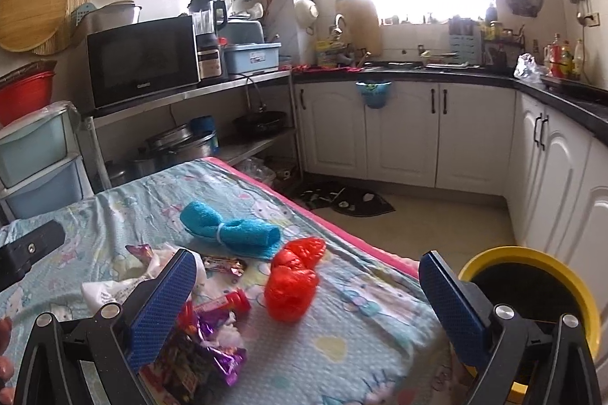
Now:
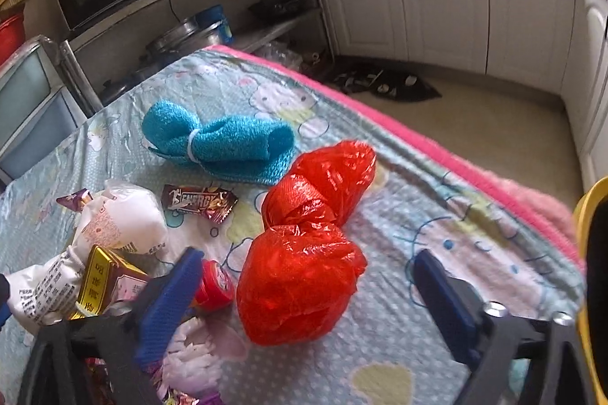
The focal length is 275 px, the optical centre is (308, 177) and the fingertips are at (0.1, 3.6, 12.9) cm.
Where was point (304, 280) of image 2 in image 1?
[293, 283]
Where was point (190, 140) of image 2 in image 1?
[219, 229]
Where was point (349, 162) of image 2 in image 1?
[312, 245]
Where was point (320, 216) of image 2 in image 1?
[299, 265]
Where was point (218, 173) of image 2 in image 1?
[235, 250]
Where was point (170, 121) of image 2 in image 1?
[205, 215]
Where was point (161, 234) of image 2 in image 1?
[203, 278]
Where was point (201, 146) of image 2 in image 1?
[225, 233]
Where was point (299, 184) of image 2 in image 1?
[288, 252]
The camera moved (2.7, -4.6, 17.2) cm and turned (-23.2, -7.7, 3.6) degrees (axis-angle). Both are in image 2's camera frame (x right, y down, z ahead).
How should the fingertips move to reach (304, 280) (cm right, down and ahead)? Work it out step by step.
In image 1: (293, 283)
Lens distortion: too large to triangulate
Estimated depth ~ 10.0 cm
Right of the camera ~ -0.1 cm
Down from the camera ~ 3.9 cm
Offset = (right, down, depth) - fingertips = (-0.1, 3.9, 10.0) - (0.1, 3.6, 12.9) = (-0.2, 0.3, -2.9) cm
Between the fingers? maybe
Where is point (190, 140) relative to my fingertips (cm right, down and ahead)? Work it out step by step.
In image 1: (219, 229)
Lens distortion: small
Without the rotation = (219, 229) rotated by (23.2, 7.7, -3.6) degrees = (258, 120)
Parallax in x = 258 - 190 = 68 px
Pixels from centre = 258 - 308 = -50 px
Depth = (focal length * move right - pixels from centre * move ahead) / parallax = (275 * 2.7 - (-50) * 17.2) / 68 = (742.5 - (-860)) / 68 = 1602.5 / 68 = 23.6 cm
Right of the camera ~ -10.8 cm
Down from the camera ~ -3.4 cm
Offset = (right, down, depth) - fingertips = (-10.8, -3.4, 23.6) - (0.1, 3.6, 12.9) = (-10.9, -7.0, 10.7) cm
Between the fingers? no
